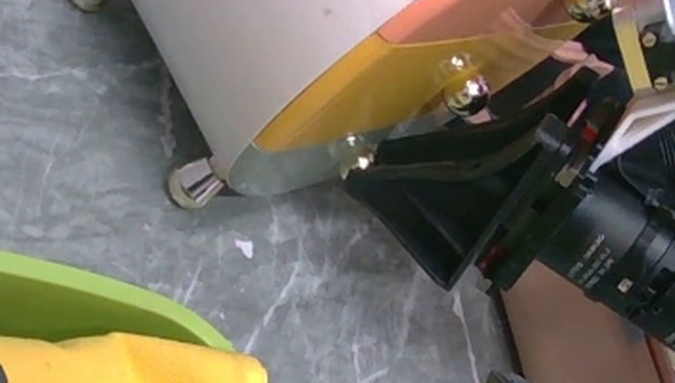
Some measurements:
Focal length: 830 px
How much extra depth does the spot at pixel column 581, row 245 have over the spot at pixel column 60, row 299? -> Roughly 9.3 cm
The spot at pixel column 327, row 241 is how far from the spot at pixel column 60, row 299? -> Roughly 24.5 cm
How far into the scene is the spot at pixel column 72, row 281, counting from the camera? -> Roughly 28.8 cm
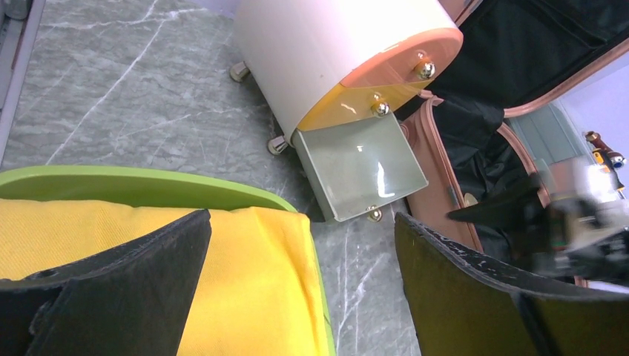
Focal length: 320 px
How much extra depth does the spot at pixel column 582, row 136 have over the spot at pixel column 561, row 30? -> Roughly 21.0 cm
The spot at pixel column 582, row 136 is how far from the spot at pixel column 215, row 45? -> Roughly 85.2 cm
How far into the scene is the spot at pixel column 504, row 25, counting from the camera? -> Roughly 51.9 cm
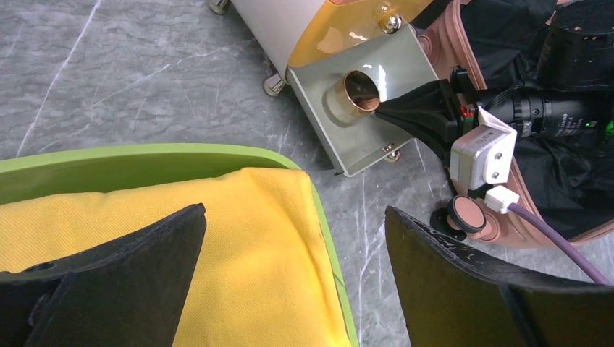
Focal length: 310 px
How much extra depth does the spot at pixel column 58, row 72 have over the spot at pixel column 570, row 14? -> Roughly 4.2 cm
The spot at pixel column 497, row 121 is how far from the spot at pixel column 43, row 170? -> Roughly 34.3 cm
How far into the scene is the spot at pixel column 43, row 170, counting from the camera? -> Roughly 20.4 cm
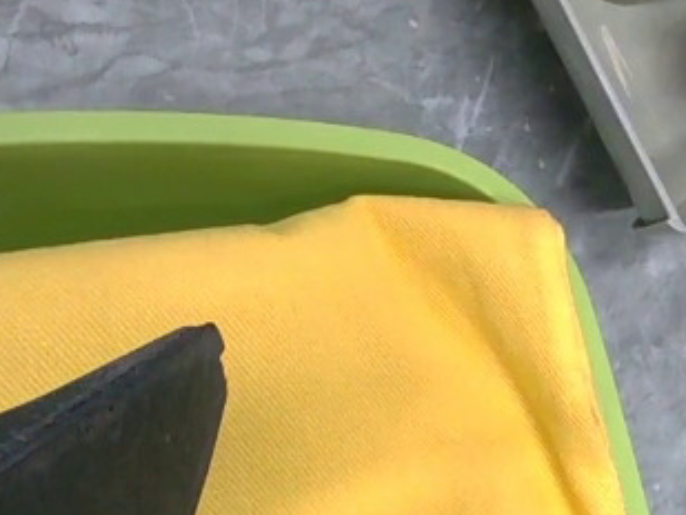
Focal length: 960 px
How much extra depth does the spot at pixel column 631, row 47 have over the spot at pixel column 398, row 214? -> Roughly 12.6 cm
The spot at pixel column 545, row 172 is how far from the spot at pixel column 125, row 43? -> Roughly 16.0 cm
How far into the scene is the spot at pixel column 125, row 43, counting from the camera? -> Roughly 33.9 cm
